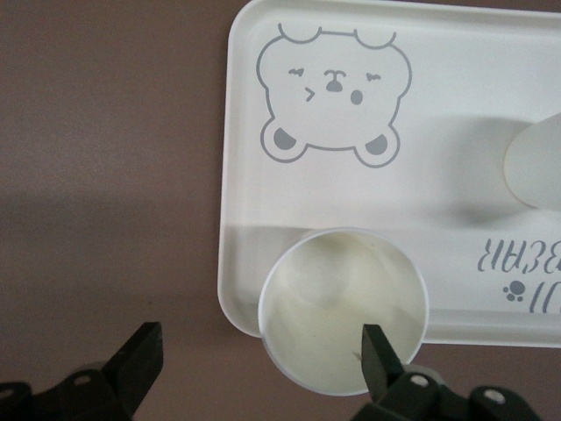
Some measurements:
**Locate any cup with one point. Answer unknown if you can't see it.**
(342, 307)

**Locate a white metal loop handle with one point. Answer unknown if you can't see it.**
unknown

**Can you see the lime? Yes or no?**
no

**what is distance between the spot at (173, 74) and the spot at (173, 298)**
15.1 centimetres

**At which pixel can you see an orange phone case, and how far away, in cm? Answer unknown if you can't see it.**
unknown

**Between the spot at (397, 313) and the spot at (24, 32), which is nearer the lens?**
the spot at (397, 313)

